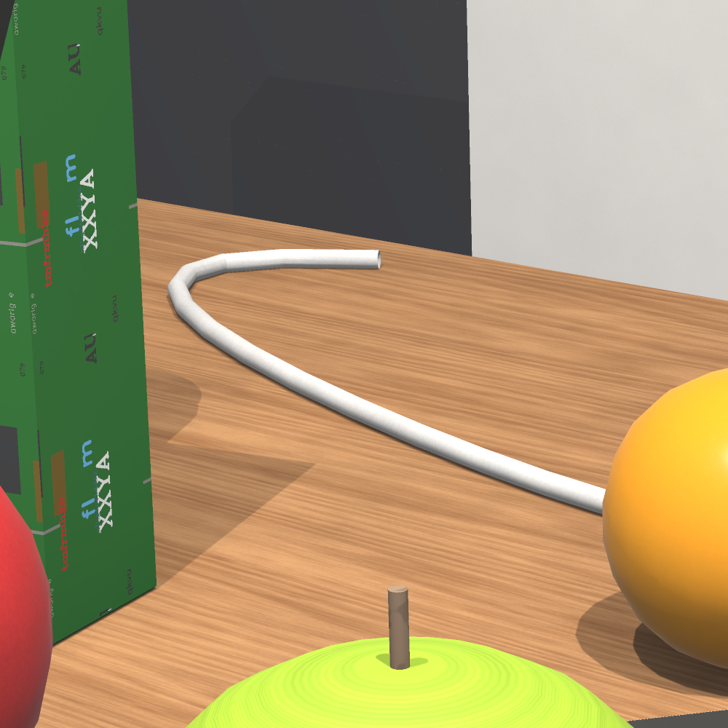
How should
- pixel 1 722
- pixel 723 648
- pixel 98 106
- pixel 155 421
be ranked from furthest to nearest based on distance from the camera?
pixel 155 421 > pixel 98 106 > pixel 723 648 > pixel 1 722

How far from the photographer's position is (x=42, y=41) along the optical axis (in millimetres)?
565

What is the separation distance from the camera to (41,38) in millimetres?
565

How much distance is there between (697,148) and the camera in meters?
1.173

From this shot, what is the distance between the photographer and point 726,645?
21.56 inches

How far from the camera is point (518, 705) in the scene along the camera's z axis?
36.9 cm

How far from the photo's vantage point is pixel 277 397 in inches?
29.81

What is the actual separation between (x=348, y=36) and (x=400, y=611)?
175.3 cm

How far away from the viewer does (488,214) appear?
1.253 m

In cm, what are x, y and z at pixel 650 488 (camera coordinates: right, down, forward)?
(5.2, 2.3, 54.7)

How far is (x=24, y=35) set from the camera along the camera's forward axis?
0.560 m

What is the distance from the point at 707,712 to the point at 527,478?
0.154 metres

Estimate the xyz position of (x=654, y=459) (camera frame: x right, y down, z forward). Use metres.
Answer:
(0.053, 0.017, 0.549)

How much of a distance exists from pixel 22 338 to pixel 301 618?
81 mm

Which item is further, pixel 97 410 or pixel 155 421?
pixel 155 421

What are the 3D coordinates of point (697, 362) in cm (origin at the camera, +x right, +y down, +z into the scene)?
(8.6, 0.0, 77.6)

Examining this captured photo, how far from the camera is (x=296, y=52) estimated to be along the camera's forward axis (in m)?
2.144

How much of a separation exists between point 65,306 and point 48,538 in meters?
0.045

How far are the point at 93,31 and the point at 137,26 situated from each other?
5.522 ft

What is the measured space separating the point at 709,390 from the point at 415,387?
0.699 feet

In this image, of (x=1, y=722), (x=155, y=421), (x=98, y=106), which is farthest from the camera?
(x=155, y=421)

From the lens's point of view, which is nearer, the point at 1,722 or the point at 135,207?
the point at 1,722
